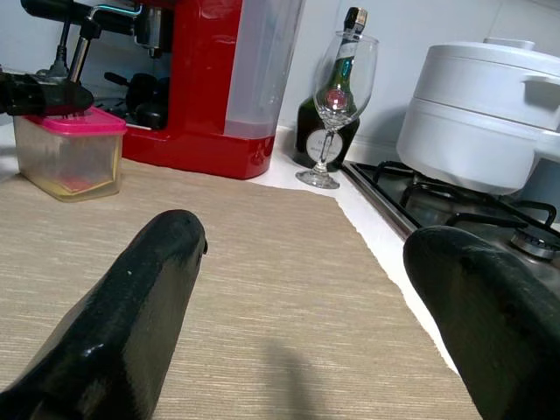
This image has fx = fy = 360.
measured distance the white pot @ 486,115 to the spot at pixel 61,305: 0.488 m
the white pot @ 486,115 distance to camera: 0.446 m
camera range to the dark bottle @ 343,62: 0.476 m
depth at the container @ 66,149: 0.277 m
